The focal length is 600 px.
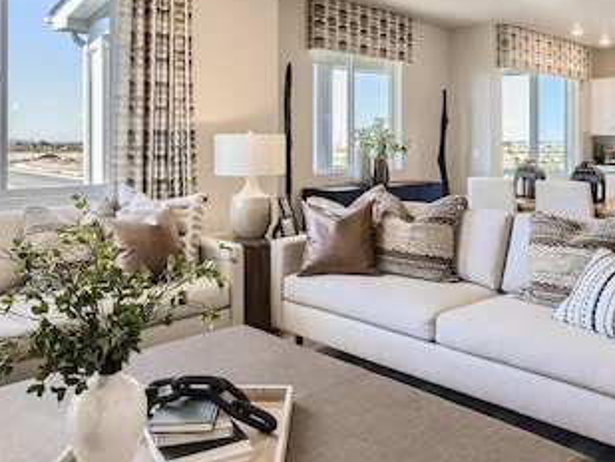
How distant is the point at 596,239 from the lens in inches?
103

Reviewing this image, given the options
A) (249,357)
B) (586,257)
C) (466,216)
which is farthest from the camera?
(466,216)

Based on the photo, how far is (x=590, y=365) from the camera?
7.22ft

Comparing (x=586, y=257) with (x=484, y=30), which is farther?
(x=484, y=30)

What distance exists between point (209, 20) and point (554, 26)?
4.80 metres

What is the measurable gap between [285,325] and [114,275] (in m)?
2.29

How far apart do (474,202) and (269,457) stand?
3416mm

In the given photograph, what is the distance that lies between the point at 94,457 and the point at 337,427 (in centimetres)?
58

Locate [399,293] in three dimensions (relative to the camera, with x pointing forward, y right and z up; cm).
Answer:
(297, 44, -29)

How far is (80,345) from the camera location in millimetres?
1207

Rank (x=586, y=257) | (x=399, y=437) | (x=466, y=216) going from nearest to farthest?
(x=399, y=437)
(x=586, y=257)
(x=466, y=216)

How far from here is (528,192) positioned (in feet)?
14.6

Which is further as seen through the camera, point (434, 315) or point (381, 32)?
point (381, 32)

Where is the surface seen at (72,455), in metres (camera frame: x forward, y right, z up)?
(1.37, -0.50, -0.47)

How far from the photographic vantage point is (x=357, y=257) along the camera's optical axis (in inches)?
130

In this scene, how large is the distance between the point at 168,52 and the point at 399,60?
3.20m

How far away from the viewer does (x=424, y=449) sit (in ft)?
4.78

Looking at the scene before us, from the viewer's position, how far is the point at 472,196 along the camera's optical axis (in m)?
4.46

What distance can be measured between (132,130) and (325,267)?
1550mm

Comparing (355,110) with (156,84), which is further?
(355,110)

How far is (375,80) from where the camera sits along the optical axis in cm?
645

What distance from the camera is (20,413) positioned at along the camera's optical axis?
1668 mm

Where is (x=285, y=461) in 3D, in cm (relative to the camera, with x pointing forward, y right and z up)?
(141, -5, -50)
